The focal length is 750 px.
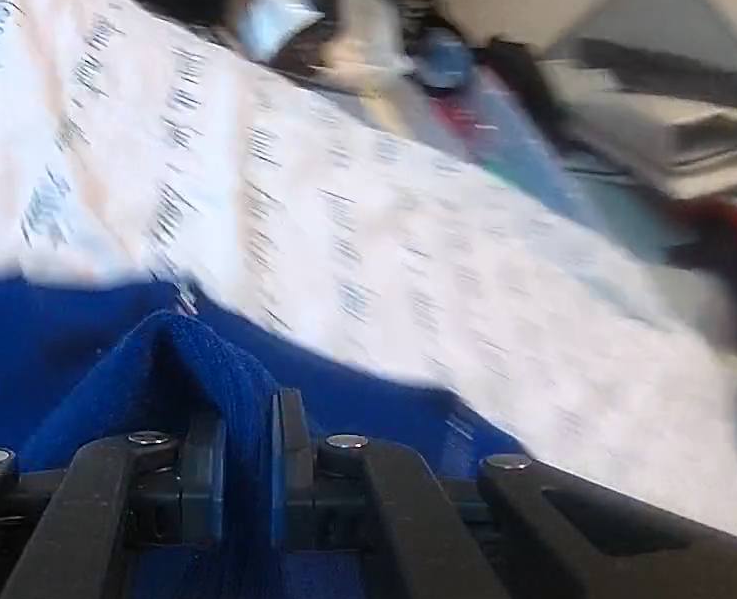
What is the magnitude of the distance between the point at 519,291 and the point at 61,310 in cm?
45.0

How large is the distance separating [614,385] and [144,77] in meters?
0.495

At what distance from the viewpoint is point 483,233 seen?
67.9 cm

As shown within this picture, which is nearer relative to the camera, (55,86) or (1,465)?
(1,465)

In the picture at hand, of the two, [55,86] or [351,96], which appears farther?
[351,96]

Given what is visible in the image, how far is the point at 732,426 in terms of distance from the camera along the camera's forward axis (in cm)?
86.8

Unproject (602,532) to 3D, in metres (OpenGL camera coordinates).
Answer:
(0.029, -0.028, -0.085)

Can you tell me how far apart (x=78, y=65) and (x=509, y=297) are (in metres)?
0.396

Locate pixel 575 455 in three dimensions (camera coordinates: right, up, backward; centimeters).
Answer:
(15.9, -11.9, -54.4)

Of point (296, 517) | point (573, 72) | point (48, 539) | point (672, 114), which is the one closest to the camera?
point (48, 539)

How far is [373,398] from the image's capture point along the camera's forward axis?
1.355ft

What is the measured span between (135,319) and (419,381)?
0.654ft

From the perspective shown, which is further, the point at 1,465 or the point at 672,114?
the point at 672,114

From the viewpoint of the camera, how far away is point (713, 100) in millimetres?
1605

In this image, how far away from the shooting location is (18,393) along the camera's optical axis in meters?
0.250

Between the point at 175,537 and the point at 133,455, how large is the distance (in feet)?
0.045

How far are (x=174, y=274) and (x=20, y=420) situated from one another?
138 millimetres

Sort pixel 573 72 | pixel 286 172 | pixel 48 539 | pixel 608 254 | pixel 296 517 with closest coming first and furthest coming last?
pixel 48 539, pixel 296 517, pixel 286 172, pixel 608 254, pixel 573 72

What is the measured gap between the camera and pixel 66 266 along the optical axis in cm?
32.0

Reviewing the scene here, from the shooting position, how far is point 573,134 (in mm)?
1874

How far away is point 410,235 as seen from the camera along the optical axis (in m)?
0.575

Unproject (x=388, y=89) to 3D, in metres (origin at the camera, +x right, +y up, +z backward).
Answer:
(0.025, 0.231, -0.804)

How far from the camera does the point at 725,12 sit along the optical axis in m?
2.059
